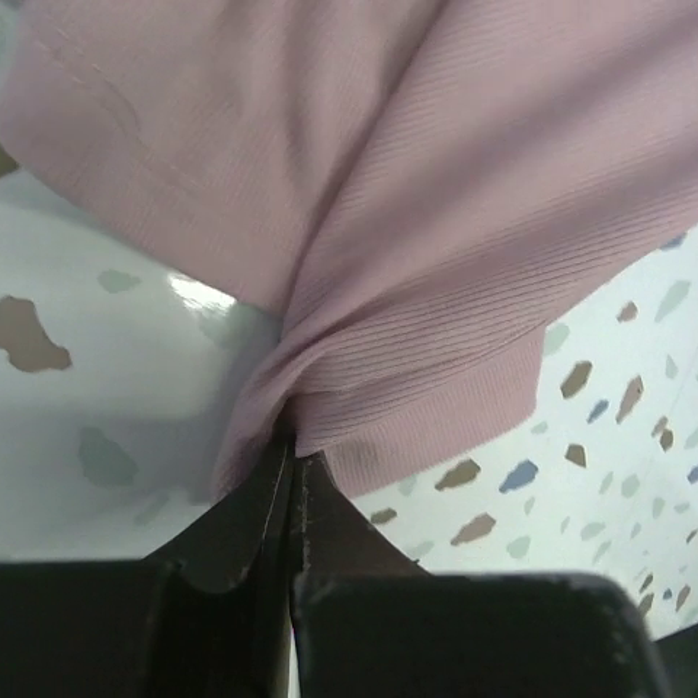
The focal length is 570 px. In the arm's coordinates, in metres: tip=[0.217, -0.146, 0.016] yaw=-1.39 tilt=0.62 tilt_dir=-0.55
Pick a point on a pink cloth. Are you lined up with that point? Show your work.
Pink cloth: at (410, 178)
Where the gripper would land if lowered vertically: (283, 431)
Error right in the picture ≈ 0.034 m
Error up in the picture ≈ 0.066 m
Picture right, in the arm's axes = (cos(yaw), sin(yaw)) = (cos(-1.39), sin(-1.39)) = (0.180, -0.984)
Picture up, in the arm's axes = (-sin(yaw), cos(yaw)) = (0.984, 0.180)
Move = error right · picture right + error up · picture up = 0.034 · (0.180, -0.984) + 0.066 · (0.984, 0.180) = (0.071, -0.022) m
New position = tip + move = (0.217, -0.146) + (0.071, -0.022) = (0.288, -0.168) m
Length of the move = √(0.071² + (-0.022)²) = 0.074 m
Lined up (within 0.02 m)? 0.074 ≥ 0.02, so no
